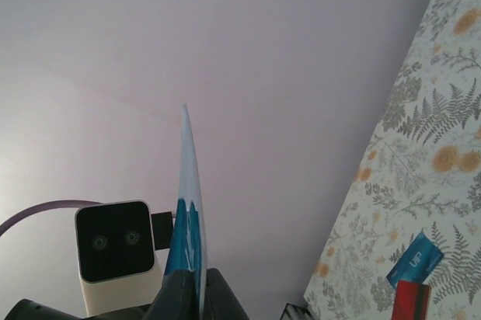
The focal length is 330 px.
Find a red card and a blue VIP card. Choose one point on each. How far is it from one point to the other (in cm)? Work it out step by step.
Red card: at (413, 293), depth ≈ 43.2 cm
Blue VIP card: at (421, 257), depth ≈ 44.0 cm
Difference across the image ≈ 4.8 cm
Depth difference = 44.0 - 43.2 = 0.8 cm
Distance = √(difference across the image² + depth difference²) = √(4.8² + 0.8²) = 4.9 cm
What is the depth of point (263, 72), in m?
0.672
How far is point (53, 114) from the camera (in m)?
0.664
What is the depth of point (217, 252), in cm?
71.3
